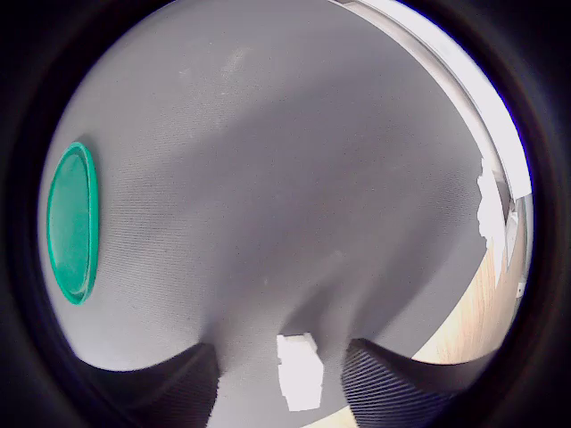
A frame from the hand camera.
Q: is the white terminal at <300, 372> further away than 3cm from cam
A: Yep.
Q: Along the viewing direction, how far away is the spot at <250, 326>? Answer in cm. Tell me briefly.
A: 7.9cm, roughly.
Q: distance from camera to the spot at <338, 155>? Answer in cm. Answer in a sentence.
A: It's roughly 8.4cm from the lens.
Q: Depth of the spot at <352, 336> from the viewer? Answer in cm. Answer in a sentence.
A: I'd say 8.3cm.
Q: Distance from the white terminal at <300, 372> to the spot at <104, 202>? Answer in cm. Tell me briefly.
A: About 9.4cm.
Q: need distance the spot at <277, 386> to the spot at <250, 326>
Answer in cm. Answer in a sentence.
A: It's about 3.3cm.
